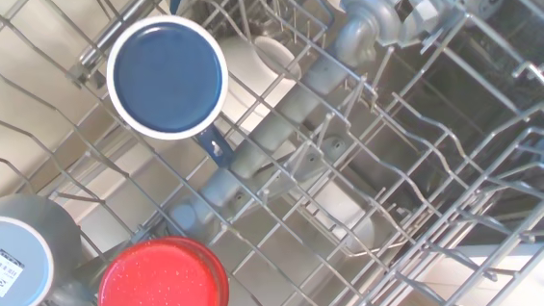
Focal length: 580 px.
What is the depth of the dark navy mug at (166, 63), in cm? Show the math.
Real size ≈ 8.4 cm
Edges: (163, 16), (171, 139)
Apparent size = √((171 - 163)² + (139 - 16)²) = 123 px
Distance from the camera = focal length × real size / apparent size = 580 × 8.4 / 123 = 39.6 cm
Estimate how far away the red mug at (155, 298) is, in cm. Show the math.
Real size ≈ 9.2 cm
Edges: (97, 300), (228, 296)
Apparent size = √((228 - 97)² + (300 - 296)²) = 131 px
Distance from the camera = focal length × real size / apparent size = 580 × 9.2 / 131 = 40.7 cm
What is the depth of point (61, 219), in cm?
47.3
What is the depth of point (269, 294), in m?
0.813
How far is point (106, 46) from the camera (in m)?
0.527
